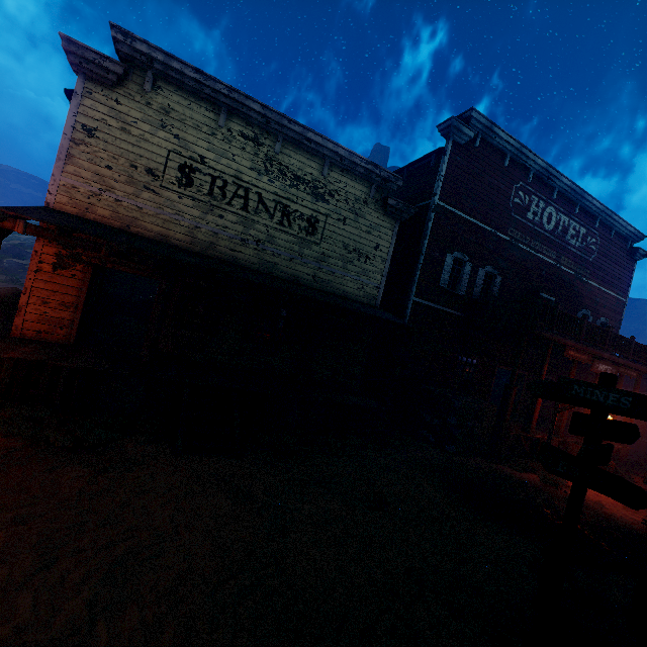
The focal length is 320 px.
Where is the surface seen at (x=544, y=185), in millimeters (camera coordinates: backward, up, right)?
(-15570, 6642, 10632)

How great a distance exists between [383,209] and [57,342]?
10743 millimetres

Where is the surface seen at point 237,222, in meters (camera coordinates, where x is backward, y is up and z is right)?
(-9.77, 3.04, -2.61)

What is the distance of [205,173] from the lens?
9.28 m

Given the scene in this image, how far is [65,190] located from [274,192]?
5366 mm

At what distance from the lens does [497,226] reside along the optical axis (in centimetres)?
1454

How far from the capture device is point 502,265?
587 inches

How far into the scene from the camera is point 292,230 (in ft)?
34.5

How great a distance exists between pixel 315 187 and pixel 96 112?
19.9ft

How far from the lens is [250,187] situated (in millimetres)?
9828

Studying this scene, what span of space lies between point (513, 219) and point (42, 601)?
18000 millimetres

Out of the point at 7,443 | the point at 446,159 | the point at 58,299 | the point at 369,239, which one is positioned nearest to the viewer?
the point at 7,443

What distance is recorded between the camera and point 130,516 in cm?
433

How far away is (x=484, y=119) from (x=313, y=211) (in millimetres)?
8614

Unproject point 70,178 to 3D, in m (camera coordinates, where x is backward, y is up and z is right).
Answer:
(-8.02, 3.60, -6.28)

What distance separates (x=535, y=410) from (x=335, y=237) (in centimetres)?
1010

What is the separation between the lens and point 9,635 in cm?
267

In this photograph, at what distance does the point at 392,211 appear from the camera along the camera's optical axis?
11.8 metres

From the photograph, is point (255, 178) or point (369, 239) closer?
point (255, 178)

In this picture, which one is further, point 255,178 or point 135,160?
point 255,178

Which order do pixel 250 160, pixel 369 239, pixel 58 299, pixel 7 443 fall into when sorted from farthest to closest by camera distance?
pixel 369 239
pixel 250 160
pixel 58 299
pixel 7 443

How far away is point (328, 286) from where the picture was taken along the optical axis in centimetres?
1122

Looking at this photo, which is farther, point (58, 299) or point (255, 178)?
point (255, 178)
